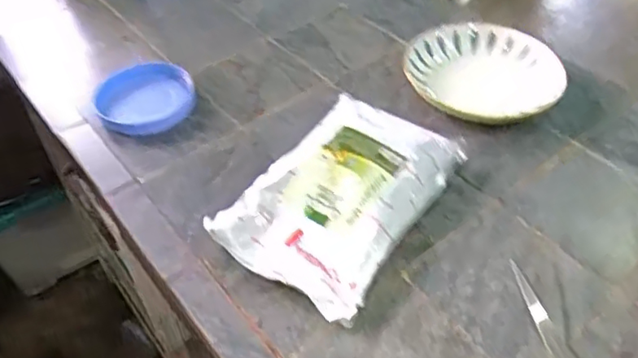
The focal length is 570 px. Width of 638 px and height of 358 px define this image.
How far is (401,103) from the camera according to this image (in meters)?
0.845

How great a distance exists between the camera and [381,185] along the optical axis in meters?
0.611

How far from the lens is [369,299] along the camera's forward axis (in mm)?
569

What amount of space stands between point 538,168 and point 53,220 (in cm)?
127.0

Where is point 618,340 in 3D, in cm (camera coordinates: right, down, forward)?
(27.7, 14.9, 52.7)

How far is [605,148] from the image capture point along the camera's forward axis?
0.727 meters

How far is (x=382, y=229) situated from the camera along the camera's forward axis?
0.585 m

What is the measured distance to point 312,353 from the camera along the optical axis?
0.527 m

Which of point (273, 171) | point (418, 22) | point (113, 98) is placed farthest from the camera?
point (418, 22)

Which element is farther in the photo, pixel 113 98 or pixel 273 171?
pixel 113 98

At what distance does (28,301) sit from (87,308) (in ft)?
0.539

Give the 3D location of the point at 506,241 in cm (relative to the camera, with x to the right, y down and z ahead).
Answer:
(20.2, 6.7, 61.5)

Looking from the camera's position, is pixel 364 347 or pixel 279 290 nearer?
pixel 364 347

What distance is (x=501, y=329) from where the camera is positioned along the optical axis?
21.01 inches

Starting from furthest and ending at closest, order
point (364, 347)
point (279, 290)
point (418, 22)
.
point (418, 22), point (279, 290), point (364, 347)

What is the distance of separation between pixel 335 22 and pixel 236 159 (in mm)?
333

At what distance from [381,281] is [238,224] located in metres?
0.161

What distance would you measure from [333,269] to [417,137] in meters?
0.220

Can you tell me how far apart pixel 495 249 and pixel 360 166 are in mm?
169

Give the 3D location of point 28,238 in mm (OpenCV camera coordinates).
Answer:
(-767, 158, 1503)

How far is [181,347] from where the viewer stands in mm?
1185

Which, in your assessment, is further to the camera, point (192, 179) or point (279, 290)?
point (192, 179)

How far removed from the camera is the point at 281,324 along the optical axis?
0.554 meters
